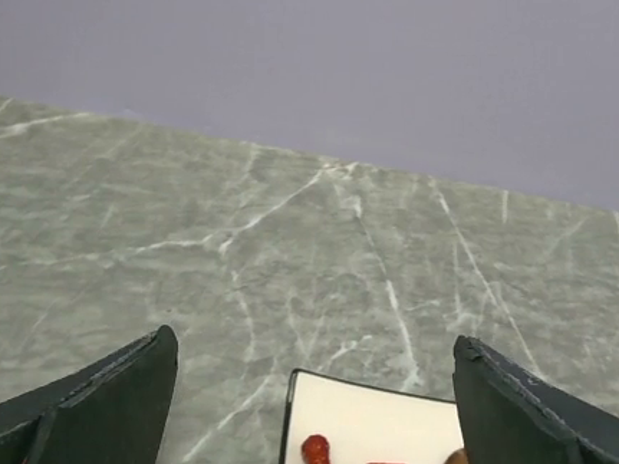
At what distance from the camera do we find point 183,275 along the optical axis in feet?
1.412

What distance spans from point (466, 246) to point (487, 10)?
213 millimetres

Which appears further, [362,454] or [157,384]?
[362,454]

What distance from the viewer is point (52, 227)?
43.6 centimetres

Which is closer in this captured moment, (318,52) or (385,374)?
(385,374)

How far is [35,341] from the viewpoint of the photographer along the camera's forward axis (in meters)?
0.362

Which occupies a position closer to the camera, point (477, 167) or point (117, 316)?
point (117, 316)

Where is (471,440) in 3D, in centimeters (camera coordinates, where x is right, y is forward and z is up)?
(3.7, 12.2, -4.7)

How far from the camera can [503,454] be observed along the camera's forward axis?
9.8 centimetres

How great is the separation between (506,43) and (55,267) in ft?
1.425

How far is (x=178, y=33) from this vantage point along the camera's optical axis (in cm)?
51.6

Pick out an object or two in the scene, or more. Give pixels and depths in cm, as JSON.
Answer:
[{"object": "plate", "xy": [366, 434], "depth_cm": 34.4}]

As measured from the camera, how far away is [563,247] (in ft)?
1.892

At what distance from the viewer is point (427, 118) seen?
1.889ft

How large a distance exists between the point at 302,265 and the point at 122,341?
0.157 m

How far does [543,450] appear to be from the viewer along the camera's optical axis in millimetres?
80

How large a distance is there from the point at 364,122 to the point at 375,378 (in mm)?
279

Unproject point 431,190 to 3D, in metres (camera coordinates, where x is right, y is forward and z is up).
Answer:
(0.129, 0.593, 0.043)
